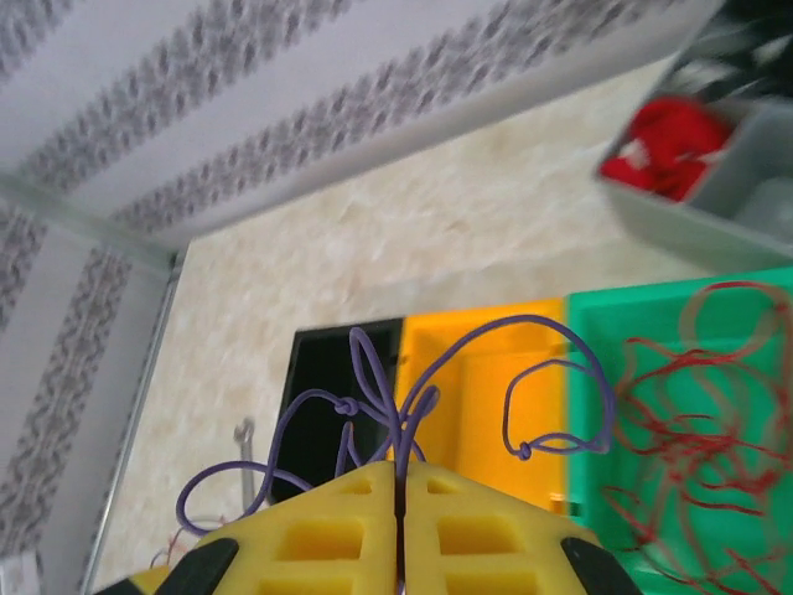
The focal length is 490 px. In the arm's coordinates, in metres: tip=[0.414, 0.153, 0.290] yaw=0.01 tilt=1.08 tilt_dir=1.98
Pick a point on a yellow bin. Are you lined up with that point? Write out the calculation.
Yellow bin: pixel (459, 439)
Spot straight below the gripper: (666, 539)
Offset right in the image ≈ -0.133 m
Offset up in the image ≈ 0.078 m
Image right, in the arm's axes = (cos(yaw), sin(yaw)) = (cos(0.01), sin(0.01)) = (1.000, 0.010)
Image up, in the arm's axes = (-sin(yaw), cos(yaw)) = (-0.010, 1.000)
Move = offset right × image right + offset up × image up = -0.133 × (1.000, 0.010) + 0.078 × (-0.010, 1.000) = (-0.134, 0.077) m
New position = tip + move = (0.414, 0.153) + (-0.134, 0.077) = (0.280, 0.230) m
Length of the move = √((-0.134)² + 0.077²) = 0.155 m
Lined up (within 0.02 m)? 0.155 ≥ 0.02, so no
